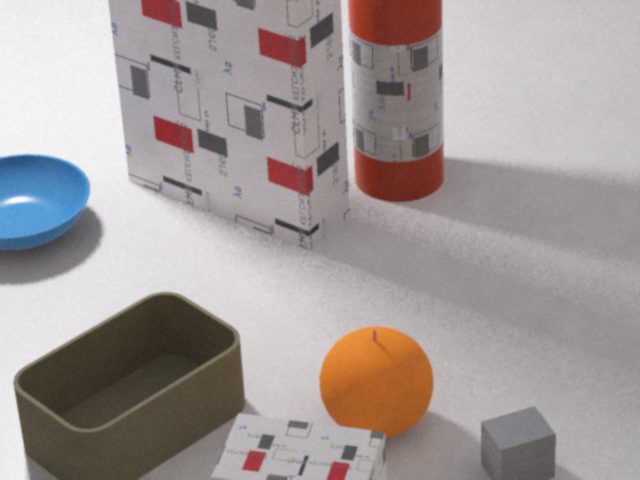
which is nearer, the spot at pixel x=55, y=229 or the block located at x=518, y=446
The block located at x=518, y=446
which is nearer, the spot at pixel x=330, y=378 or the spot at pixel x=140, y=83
The spot at pixel x=330, y=378
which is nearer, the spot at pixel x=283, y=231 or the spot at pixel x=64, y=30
The spot at pixel x=283, y=231
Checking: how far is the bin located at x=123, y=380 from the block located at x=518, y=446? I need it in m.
0.31 m
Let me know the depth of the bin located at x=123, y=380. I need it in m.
1.55 m
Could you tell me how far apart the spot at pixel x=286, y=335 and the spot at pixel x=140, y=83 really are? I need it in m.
0.26 m
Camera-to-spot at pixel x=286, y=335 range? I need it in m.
1.59 m
